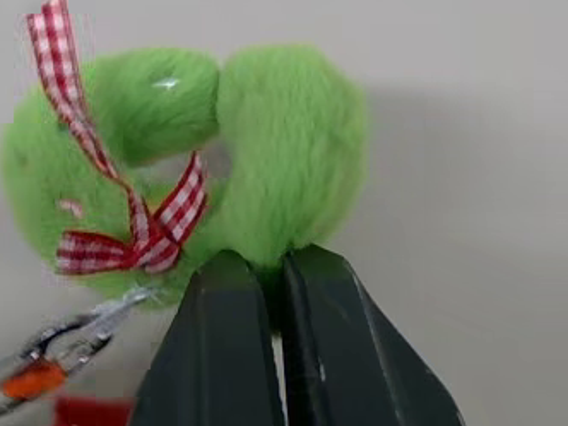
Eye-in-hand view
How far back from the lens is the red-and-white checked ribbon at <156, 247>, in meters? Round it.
0.10
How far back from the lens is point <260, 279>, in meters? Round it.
0.09
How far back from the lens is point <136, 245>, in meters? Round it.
0.10
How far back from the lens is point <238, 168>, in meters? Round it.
0.10
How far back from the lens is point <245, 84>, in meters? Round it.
0.11
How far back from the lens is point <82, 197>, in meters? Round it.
0.10
